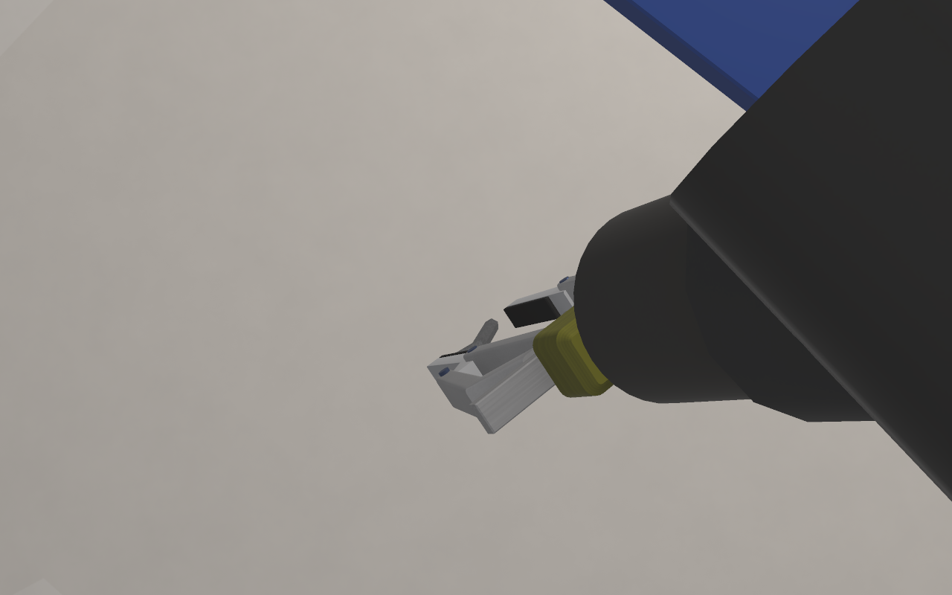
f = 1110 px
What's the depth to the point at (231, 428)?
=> 1.39m.
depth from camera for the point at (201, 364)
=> 1.40m.
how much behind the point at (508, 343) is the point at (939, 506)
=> 0.97m.
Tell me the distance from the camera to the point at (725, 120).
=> 1.45m.
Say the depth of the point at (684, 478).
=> 1.38m.
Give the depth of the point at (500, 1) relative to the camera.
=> 1.48m.
